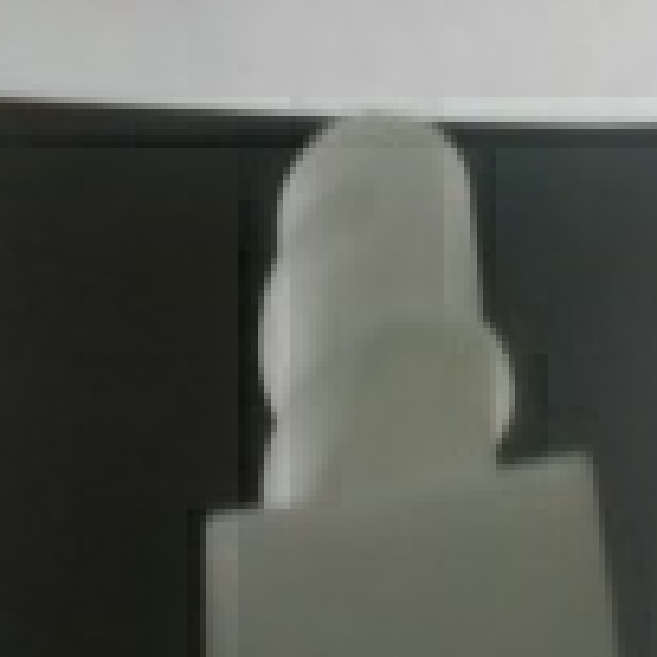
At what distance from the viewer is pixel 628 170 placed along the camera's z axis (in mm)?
199

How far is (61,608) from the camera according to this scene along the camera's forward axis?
0.961 ft

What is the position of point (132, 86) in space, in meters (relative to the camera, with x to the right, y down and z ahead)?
(-0.028, -0.019, 0.146)

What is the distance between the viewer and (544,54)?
5.58 inches

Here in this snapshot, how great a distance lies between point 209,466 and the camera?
256mm

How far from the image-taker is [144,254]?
0.702 ft

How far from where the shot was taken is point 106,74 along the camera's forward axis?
0.474 feet

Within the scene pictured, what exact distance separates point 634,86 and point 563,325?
82 millimetres

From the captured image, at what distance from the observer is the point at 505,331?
8.88 inches

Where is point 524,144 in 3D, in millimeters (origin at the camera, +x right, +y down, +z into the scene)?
(38, -20, 196)

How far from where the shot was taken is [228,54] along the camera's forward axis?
0.143m

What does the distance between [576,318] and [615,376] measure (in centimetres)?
1.8

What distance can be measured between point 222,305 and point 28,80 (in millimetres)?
82

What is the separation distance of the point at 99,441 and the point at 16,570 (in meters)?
0.049

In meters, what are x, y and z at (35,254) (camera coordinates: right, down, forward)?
(-0.061, -0.009, 0.214)

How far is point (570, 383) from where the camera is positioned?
0.234 m

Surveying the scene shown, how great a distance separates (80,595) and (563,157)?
15.9 centimetres
